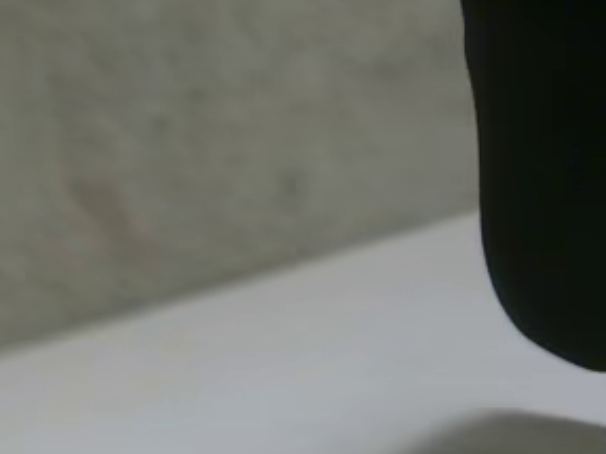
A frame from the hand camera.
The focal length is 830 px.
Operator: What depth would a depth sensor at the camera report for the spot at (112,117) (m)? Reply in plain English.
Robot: I'd say 0.66 m.
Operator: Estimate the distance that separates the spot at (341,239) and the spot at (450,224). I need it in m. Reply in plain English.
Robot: Around 0.11 m.
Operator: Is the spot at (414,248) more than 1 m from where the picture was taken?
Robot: nope
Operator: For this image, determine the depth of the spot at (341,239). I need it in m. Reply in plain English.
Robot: 0.79 m from the camera.
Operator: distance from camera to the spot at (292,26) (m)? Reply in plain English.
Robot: It's roughly 0.74 m from the lens.
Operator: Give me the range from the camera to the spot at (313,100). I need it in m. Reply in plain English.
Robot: The depth is 0.76 m.
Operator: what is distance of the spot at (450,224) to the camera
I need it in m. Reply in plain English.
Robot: Approximately 0.82 m.
